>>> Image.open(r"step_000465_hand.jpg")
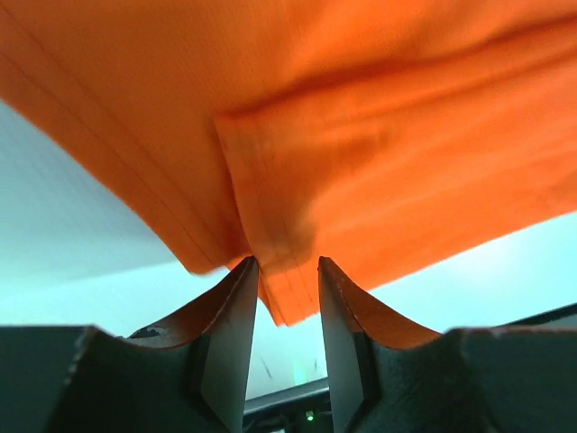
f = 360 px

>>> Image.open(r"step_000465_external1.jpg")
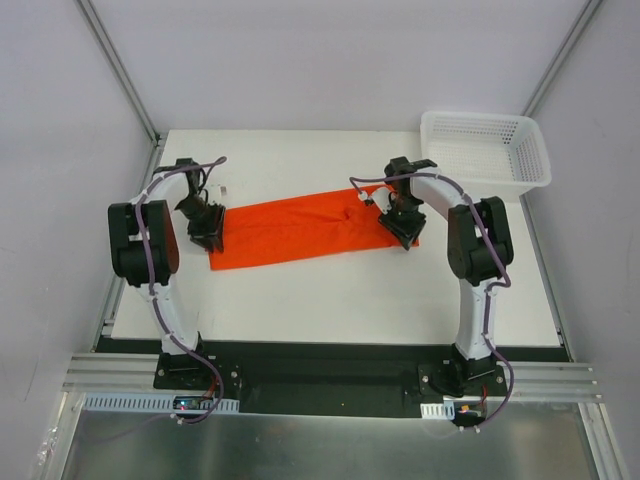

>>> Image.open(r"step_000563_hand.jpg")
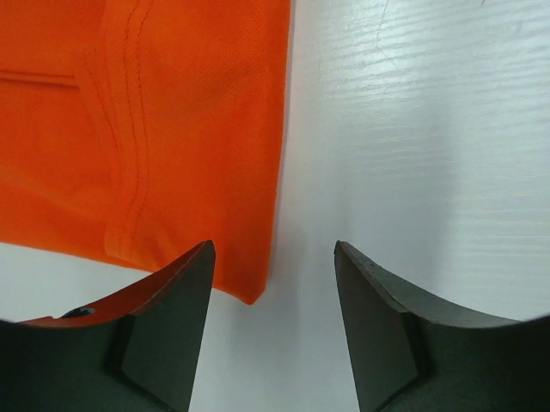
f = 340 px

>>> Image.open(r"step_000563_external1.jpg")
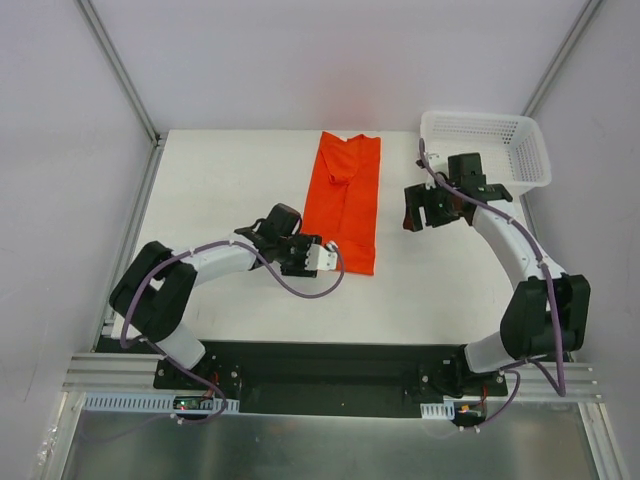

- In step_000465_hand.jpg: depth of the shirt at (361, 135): 0.11 m
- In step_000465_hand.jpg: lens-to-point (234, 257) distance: 0.14 m
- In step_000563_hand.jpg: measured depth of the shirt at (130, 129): 0.18 m
